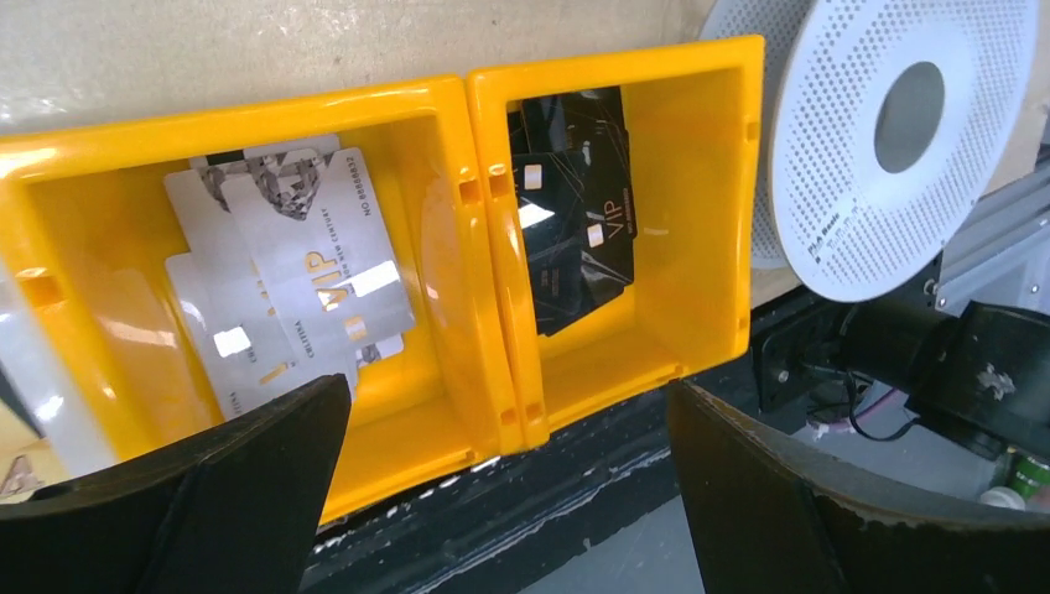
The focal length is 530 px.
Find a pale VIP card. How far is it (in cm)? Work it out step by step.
Location: (303, 209)
Opposite edges: (285, 156), (360, 348)
Size in pixels = sqrt((360 - 285)^2 + (348 - 156)^2) = 206 px
Real size ≈ 8.8 cm
Distance from the camera = focal length * real size / size in pixels = 530 * 8.8 / 206 = 22.6 cm
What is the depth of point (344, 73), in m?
0.210
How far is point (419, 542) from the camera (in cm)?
30.5
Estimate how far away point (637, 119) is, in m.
0.262
